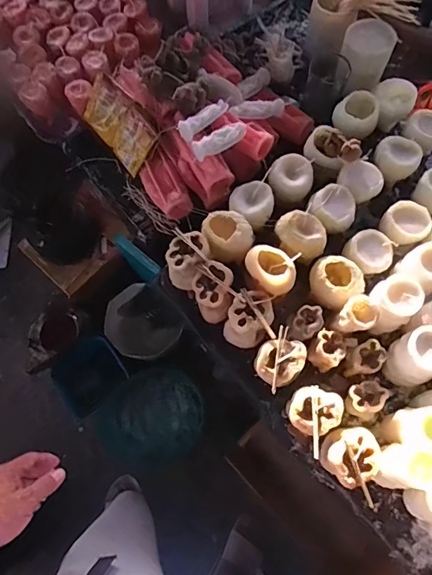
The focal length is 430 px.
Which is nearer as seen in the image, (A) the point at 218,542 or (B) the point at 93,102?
(B) the point at 93,102

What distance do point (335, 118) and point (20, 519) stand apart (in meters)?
0.768

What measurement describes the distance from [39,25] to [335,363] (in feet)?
2.827

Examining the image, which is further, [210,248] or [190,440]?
[190,440]

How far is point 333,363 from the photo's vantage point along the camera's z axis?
612mm

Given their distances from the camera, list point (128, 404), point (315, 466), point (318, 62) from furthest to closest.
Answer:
point (128, 404) → point (318, 62) → point (315, 466)

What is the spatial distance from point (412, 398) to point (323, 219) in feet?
0.995

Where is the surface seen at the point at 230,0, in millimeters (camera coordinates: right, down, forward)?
(32, -616, 919)

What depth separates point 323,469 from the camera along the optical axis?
24.27 inches

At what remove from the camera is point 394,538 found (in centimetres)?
58.1

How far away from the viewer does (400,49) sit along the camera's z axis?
174.4 cm

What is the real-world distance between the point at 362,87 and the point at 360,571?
115.0 cm

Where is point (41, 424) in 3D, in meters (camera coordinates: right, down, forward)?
(-0.540, 0.424, 1.332)

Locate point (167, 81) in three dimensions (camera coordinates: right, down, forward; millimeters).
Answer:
(-86, -364, 755)

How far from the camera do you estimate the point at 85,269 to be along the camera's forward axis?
128.5cm

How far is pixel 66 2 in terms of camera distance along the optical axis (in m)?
0.886

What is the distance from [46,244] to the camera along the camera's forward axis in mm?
1228

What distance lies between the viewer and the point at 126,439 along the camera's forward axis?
114.3cm

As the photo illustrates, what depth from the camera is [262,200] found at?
697 millimetres

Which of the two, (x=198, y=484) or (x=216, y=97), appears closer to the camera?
(x=216, y=97)

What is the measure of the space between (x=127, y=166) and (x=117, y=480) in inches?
33.13

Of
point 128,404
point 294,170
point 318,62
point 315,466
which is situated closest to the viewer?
point 315,466

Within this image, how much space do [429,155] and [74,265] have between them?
0.966 meters
